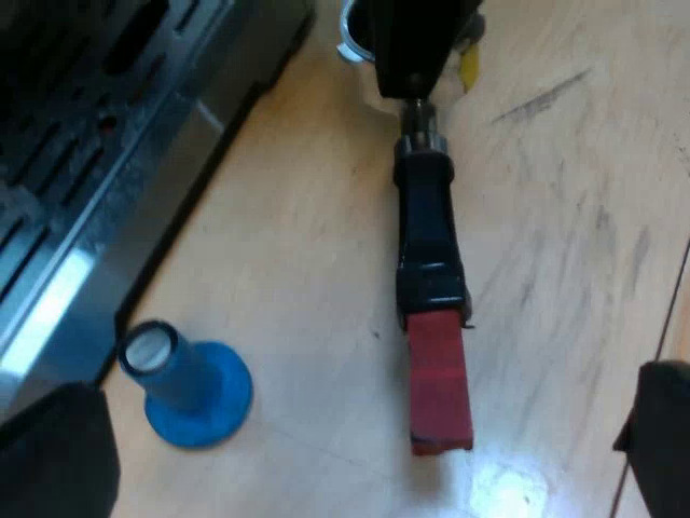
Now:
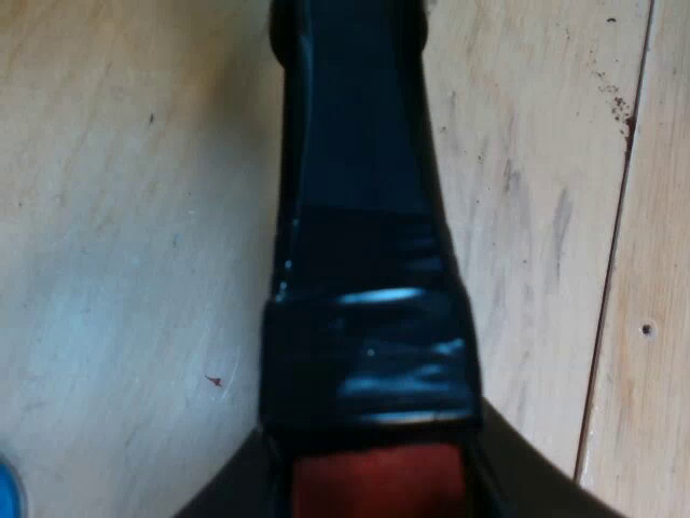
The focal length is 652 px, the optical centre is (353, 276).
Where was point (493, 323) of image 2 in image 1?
[579, 317]
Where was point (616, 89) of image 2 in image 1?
out of view
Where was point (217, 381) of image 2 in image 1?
[378, 336]
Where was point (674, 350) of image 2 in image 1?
out of view
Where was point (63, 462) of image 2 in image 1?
[279, 374]
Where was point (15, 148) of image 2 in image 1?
[270, 189]
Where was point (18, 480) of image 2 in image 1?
[252, 381]
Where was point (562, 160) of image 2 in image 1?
[644, 208]
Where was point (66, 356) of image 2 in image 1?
[287, 312]
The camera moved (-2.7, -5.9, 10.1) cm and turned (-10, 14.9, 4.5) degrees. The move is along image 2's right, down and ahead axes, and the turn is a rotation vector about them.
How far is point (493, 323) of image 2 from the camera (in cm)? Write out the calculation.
Same point in image 1: (579, 317)
Lens distortion: small
Without the rotation = (579, 317) rotated by (10, -14.9, -4.5) degrees = (400, 193)
Shift in y = 193 − 323 = -130 px
Pixels from centre = 193 − 276 = -83 px
Depth = (focal length × move down − pixels from centre × move ahead) / shift = (652 × (-5.9) − (-83) × 10.1) / (-130) = (-3846.8 − (-838.3)) / (-130) = -3008.5 / (-130) = 23.1 cm
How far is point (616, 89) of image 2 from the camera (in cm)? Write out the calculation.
Same point in image 1: out of view, so can't triangulate
Depth ≈ 26.2 cm
